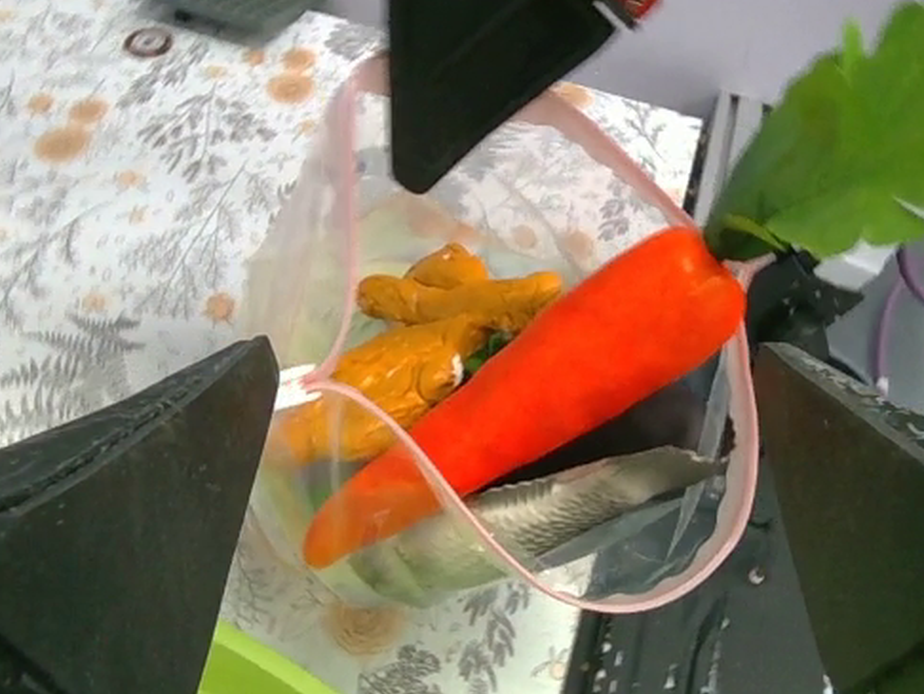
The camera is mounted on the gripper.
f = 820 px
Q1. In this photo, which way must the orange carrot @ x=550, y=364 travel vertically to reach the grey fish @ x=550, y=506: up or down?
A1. Down.

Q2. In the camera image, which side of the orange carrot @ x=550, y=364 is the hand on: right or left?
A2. Left.

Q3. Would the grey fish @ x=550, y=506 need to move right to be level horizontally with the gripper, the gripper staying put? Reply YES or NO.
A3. NO.

